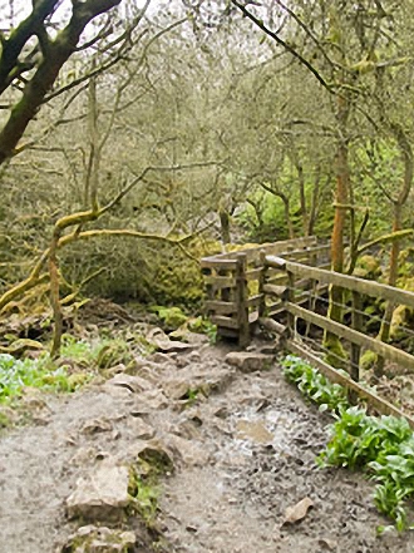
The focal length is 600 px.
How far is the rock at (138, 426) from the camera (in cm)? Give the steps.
Edges: (122, 430), (154, 430)
Real size ≈ 30.0 cm
Size in the image = 154 - 122 = 32 px
Depth = focal length × real size / size in the image = 600 × 30.0 / 32 = 562.5 cm
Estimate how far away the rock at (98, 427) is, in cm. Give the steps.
Edges: (80, 429), (111, 423)
Real size ≈ 28.7 cm
Size in the image = √((111 - 80)² + (429 - 423)²) = 32 px
Depth = focal length × real size / size in the image = 600 × 28.7 / 32 = 538.1 cm
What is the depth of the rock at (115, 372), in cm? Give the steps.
Edges: (102, 375), (126, 366)
Real size ≈ 34.7 cm
Size in the image = √((126 - 102)² + (375 - 366)²) = 26 px
Depth = focal length × real size / size in the image = 600 × 34.7 / 26 = 800.8 cm
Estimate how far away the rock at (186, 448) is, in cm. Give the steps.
Edges: (165, 443), (209, 456)
Real size ≈ 40.4 cm
Size in the image = √((209 - 165)² + (456 - 443)²) = 46 px
Depth = focal length × real size / size in the image = 600 × 40.4 / 46 = 527.0 cm
